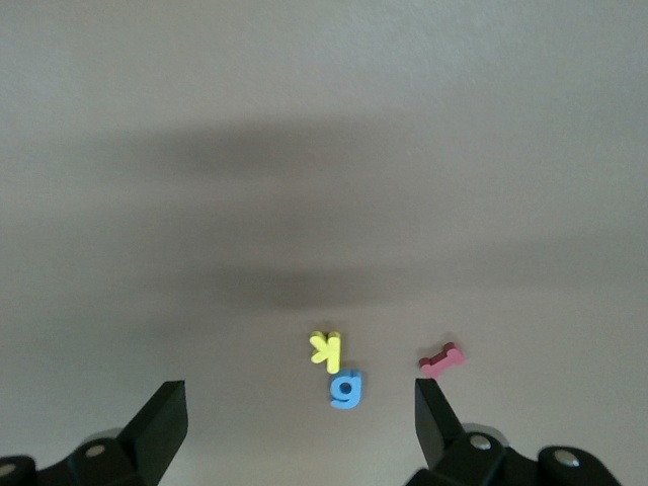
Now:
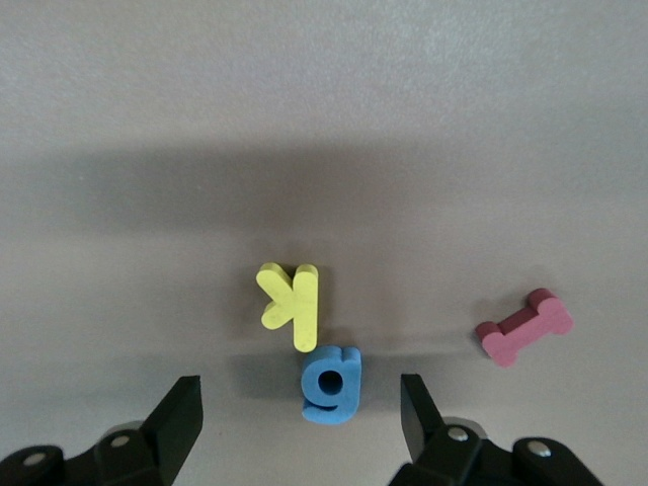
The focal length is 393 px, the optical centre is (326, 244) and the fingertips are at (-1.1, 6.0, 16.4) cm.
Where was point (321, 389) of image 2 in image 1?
[340, 391]
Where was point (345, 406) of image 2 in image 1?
[353, 399]
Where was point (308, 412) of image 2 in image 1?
[333, 403]
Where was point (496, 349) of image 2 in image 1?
[428, 372]
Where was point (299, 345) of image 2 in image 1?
[329, 370]
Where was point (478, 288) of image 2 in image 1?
[419, 341]
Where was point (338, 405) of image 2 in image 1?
[349, 399]
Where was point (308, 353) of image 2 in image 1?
[334, 374]
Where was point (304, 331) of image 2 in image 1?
[332, 364]
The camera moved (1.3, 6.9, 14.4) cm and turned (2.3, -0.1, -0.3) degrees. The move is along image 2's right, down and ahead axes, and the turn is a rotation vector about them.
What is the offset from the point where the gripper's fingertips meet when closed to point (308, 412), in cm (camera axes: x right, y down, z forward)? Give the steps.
Same point in image 1: (333, 403)
Lens distortion: small
Corrected for the turn = (333, 403) rotated by (-2.3, 0.1, 0.3) degrees = (333, 422)
Shift in x = 333 − 308 = 25 px
Pixels from centre = 333 − 326 = 7 px
Depth = (focal length × move right − pixels from centre × move ahead) / shift = (393 × 1.3 − 7 × 14.4) / 25 = (510.9 − 100.8) / 25 = 410.1 / 25 = 16.4 cm
Right of the camera = (x − centre x) × depth / focal length = (308 − 326) × 16.4 / 393 = -0.8 cm
Down from the camera = (y − centre y) × depth / focal length = (412 − 244) × 16.4 / 393 = 7.0 cm
From the fingertips = (right, down, depth) − fingertips = (-0.8, 7.0, 16.4) − (-1.1, 6.0, 16.4) = (0.3, 1.0, 0.0) cm
Between the fingers? maybe
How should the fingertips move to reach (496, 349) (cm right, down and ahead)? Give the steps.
Same point in image 1: (428, 372)
Lens distortion: small
Corrected for the turn = (428, 372) rotated by (-2.3, 0.1, 0.3) degrees = (429, 390)
Shift in x = 429 − 496 = -67 px
Pixels from centre = 429 − 326 = 103 px
Depth = (focal length × move right − pixels from centre × move ahead) / shift = (393 × 1.3 − 103 × 14.4) / (-67) = (510.9 − 1483.2) / (-67) = -972.3 / (-67) = 14.5 cm
Right of the camera = (x − centre x) × depth / focal length = (496 − 326) × 14.5 / 393 = 6.3 cm
Down from the camera = (y − centre y) × depth / focal length = (349 − 244) × 14.5 / 393 = 3.9 cm
From the fingertips = (right, down, depth) − fingertips = (6.3, 3.9, 14.5) − (-1.1, 6.0, 16.4) = (7.4, -2.1, -1.9) cm
Between the fingers? no
